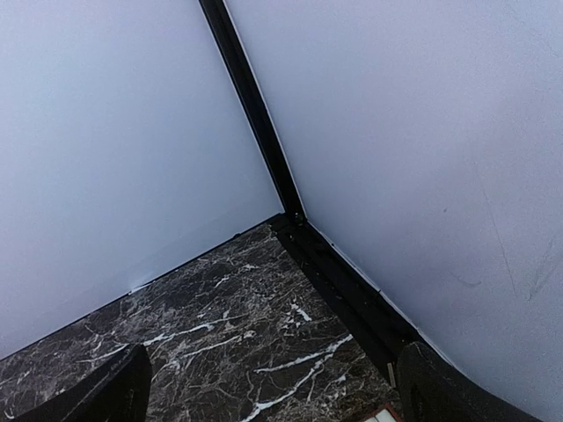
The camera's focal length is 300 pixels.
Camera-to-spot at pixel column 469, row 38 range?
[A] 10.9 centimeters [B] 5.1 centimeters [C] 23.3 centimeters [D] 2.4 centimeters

[A] 10.9 centimeters

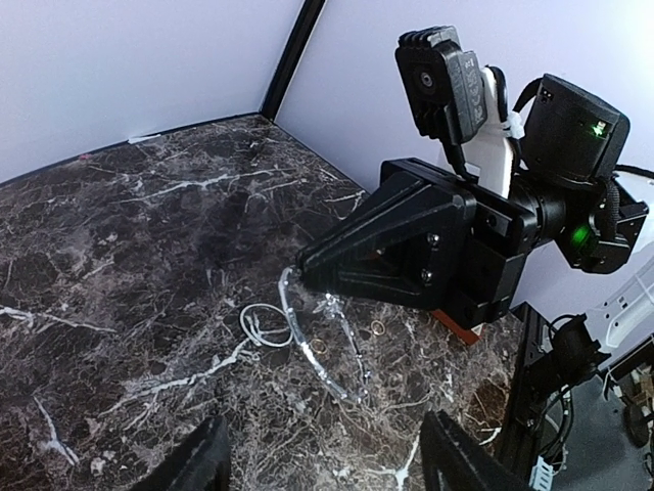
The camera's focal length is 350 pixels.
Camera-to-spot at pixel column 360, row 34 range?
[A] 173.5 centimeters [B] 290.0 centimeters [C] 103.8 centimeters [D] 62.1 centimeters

[D] 62.1 centimeters

